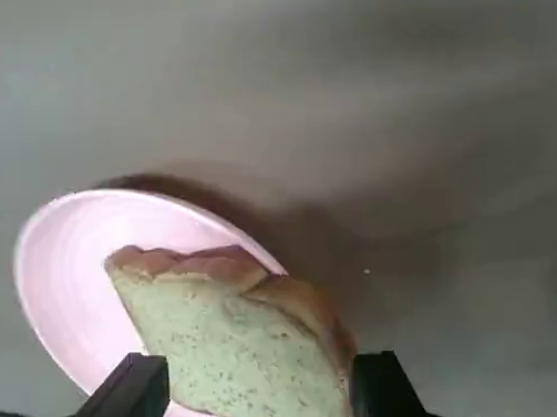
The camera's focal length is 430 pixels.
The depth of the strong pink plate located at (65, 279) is eleven inches.
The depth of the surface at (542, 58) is six inches.
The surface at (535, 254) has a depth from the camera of seven inches.
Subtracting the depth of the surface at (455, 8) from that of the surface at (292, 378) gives two inches.
